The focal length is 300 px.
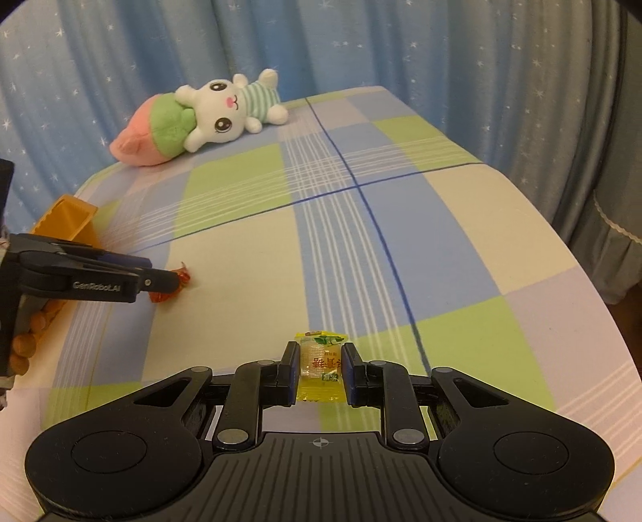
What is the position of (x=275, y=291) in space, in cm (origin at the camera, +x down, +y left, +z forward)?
(1.1, 3.6, 24.2)

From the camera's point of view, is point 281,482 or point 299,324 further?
point 299,324

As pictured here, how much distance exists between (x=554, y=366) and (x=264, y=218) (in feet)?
0.964

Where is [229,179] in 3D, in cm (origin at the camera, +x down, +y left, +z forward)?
(-13.3, 12.2, 37.9)

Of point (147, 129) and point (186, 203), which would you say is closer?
point (186, 203)

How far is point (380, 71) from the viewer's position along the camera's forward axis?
0.591 m

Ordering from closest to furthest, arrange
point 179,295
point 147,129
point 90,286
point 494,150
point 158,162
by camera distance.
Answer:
point 90,286 < point 179,295 < point 147,129 < point 158,162 < point 494,150

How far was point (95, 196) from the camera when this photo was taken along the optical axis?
1.610ft

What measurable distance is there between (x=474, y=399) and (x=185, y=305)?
241 millimetres

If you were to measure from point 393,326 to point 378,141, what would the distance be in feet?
0.919

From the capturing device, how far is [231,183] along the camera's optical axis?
36.9 centimetres

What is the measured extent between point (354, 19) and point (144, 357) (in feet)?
2.362

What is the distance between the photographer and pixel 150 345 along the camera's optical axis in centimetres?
22.8

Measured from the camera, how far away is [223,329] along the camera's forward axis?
0.743ft

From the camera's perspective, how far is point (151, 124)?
0.400m

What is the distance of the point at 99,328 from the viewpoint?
0.825 feet

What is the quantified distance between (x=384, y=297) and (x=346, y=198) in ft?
0.427

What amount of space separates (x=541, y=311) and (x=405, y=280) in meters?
0.113

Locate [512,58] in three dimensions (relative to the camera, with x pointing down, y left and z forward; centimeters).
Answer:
(-64.8, -57.0, 56.4)

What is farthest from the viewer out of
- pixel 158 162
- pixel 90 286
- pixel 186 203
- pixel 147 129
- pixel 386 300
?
pixel 158 162

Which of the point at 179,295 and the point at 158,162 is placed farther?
the point at 158,162

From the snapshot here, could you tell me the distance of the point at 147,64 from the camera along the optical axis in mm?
521

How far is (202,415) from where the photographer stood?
75 mm
